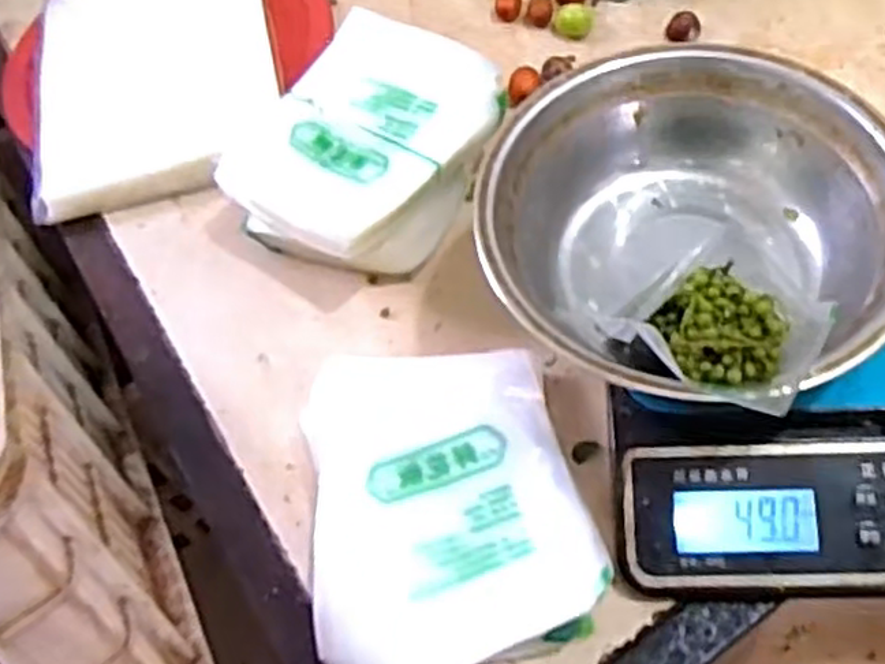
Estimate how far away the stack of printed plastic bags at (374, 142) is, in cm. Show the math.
Opposite edges: (418, 27), (303, 257)
Actual size ≈ 15.2 cm
Apparent size = √((418 − 303)² + (257 − 27)²) = 257 px
Focal length ≈ 890 px
Depth = focal length × actual size ÷ apparent size = 890 × 15.2 ÷ 257 = 52.6 cm
